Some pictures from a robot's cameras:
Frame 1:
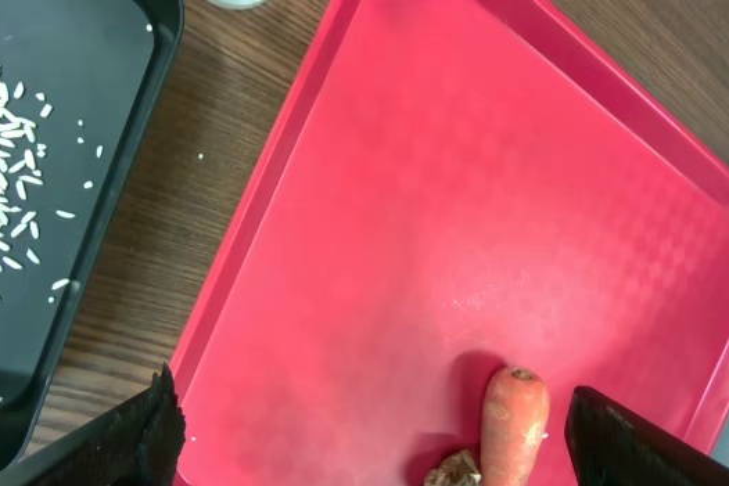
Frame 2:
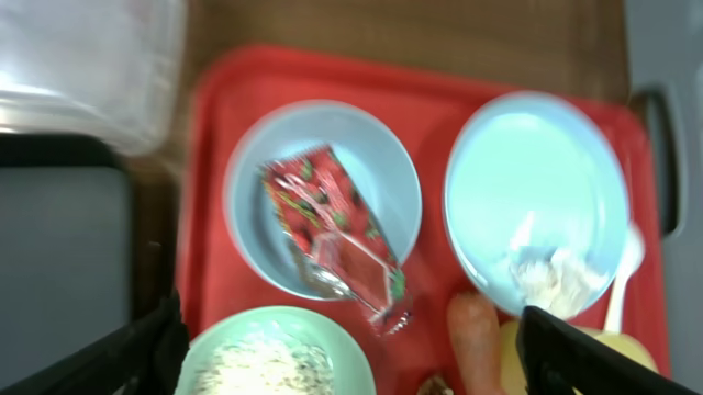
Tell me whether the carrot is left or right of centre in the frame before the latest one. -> Right
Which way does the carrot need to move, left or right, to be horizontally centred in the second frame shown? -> Left
